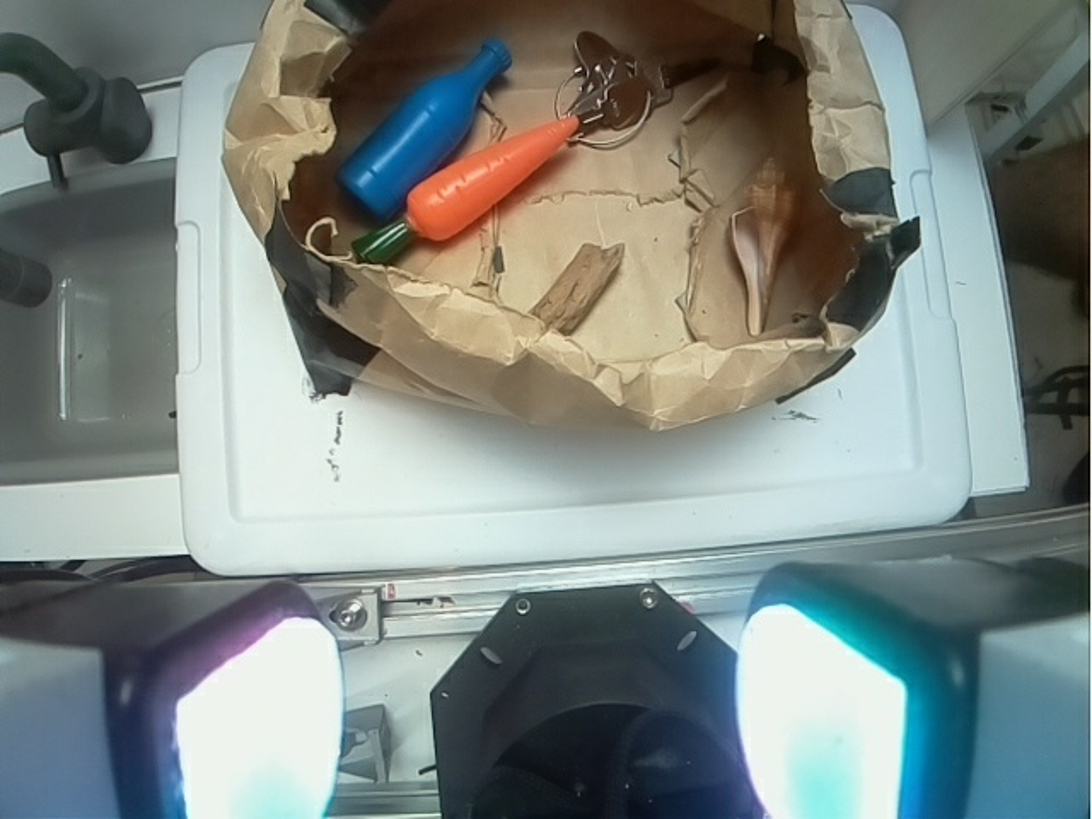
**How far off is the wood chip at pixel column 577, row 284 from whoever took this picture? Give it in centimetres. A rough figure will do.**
30 centimetres

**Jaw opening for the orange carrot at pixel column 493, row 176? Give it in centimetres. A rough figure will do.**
3 centimetres

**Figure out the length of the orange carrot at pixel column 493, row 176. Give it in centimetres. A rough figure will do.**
10 centimetres

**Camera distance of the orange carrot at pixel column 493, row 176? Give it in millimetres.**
276 millimetres

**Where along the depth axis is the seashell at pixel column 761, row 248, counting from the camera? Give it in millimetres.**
285 millimetres

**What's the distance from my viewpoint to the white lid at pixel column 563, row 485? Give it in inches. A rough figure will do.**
12 inches

